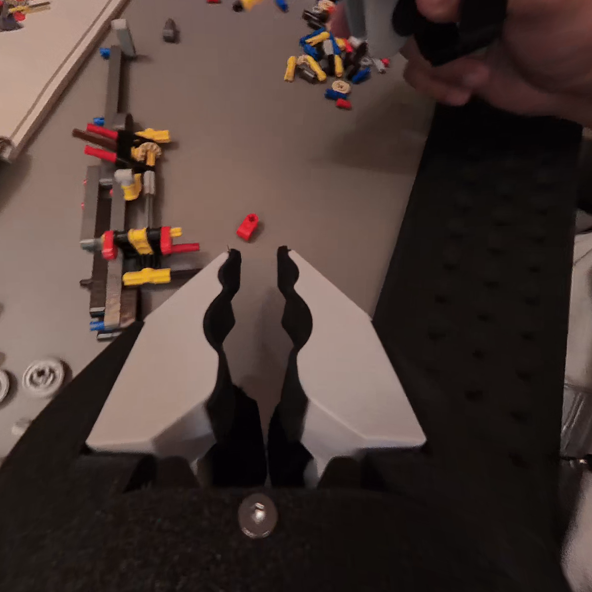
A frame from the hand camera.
Is distance camera to point column 284, row 273 smaller than 7.5 cm? (yes/no)
no
Estimate how far from the lens point column 435, row 305 is. Use centimetres. Use a full sentence.
Point column 435, row 305 sits 18.1 cm from the camera.
Does point column 434, row 497 or point column 157, row 145 sit farther from the camera? Use a full sentence.
Given point column 434, row 497 and point column 157, row 145, the farther one from the lens is point column 157, row 145.
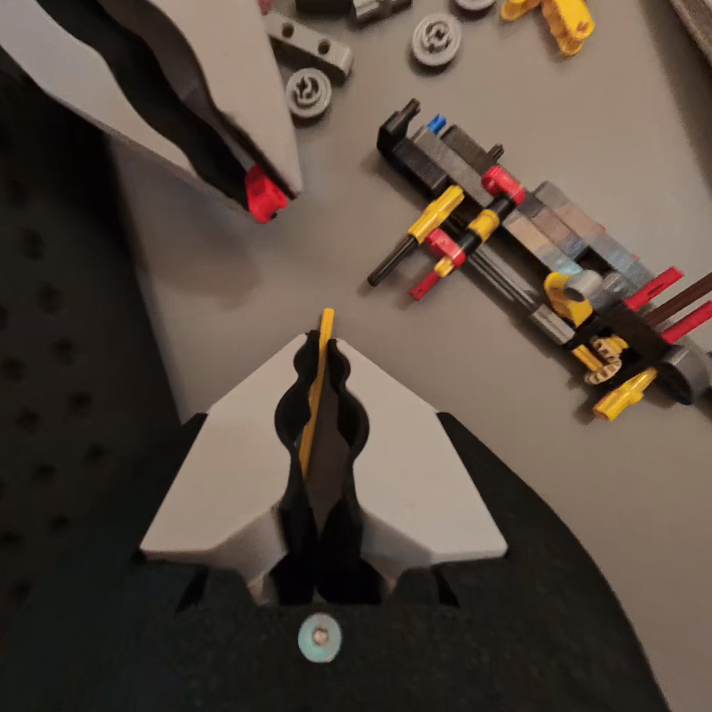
Is distance camera to point column 38, row 314 smaller than 6 cm? (yes/no)
no
Estimate how far from the lens point column 151, row 361 is. Use centimetres. Use a full sentence.
Point column 151, row 361 sits 14.7 cm from the camera.
Does point column 355, row 424 or point column 687, row 95 sit farther from the camera? Use a full sentence.
Given point column 355, row 424 and point column 687, row 95, the farther one from the lens is point column 687, row 95.
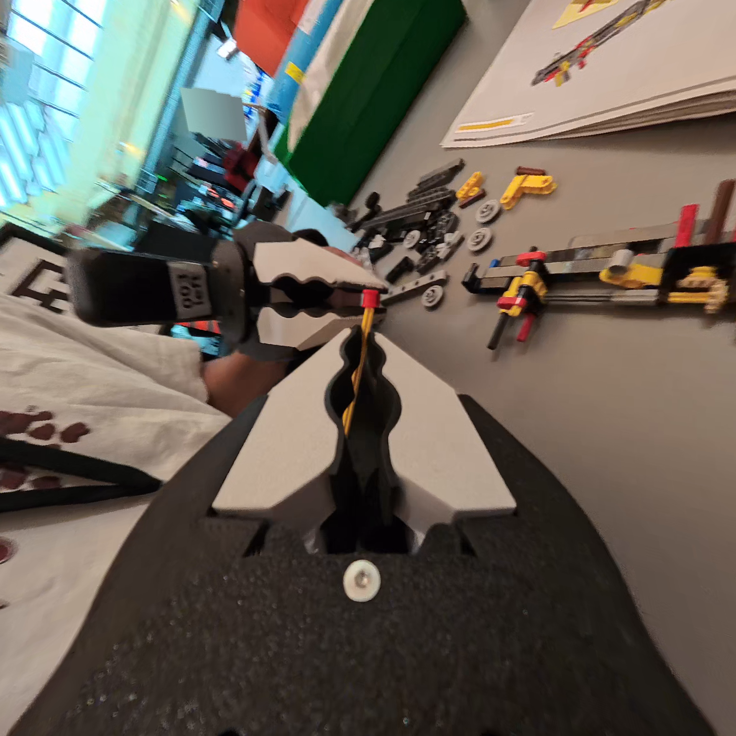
Is distance camera to point column 23, row 73 smaller than 600 cm? (yes/no)
yes
Estimate how far from the lens point column 316, row 301 is. Use centimetres. Use a full sentence.
Point column 316, row 301 sits 21.8 cm from the camera.
Does point column 634, row 186 or point column 477, row 78 sit farther from the camera? Use a full sentence.
Given point column 634, row 186 and point column 477, row 78, the farther one from the lens is point column 477, row 78.
